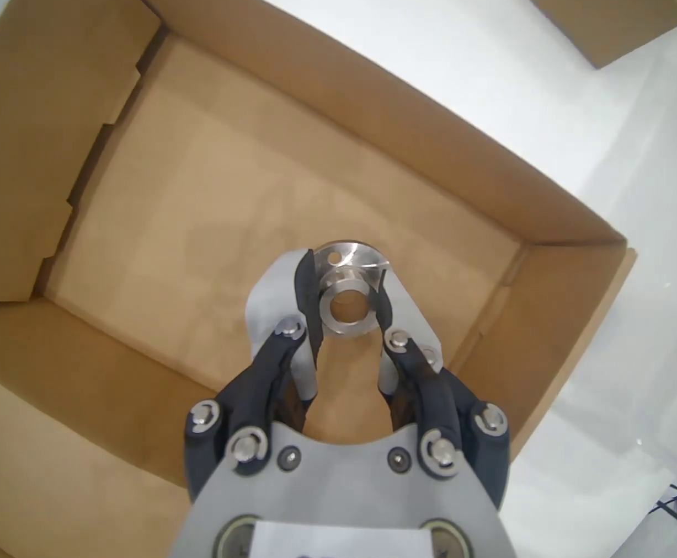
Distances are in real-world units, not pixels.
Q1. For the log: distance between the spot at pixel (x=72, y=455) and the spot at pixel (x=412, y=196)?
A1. Around 24.4 cm

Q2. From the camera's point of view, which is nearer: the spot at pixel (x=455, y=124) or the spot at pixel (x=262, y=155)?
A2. The spot at pixel (x=455, y=124)

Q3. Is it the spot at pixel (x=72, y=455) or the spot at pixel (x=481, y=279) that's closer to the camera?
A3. The spot at pixel (x=72, y=455)

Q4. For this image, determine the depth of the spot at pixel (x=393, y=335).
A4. Around 9.6 cm

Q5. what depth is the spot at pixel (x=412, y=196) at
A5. Around 17.6 cm

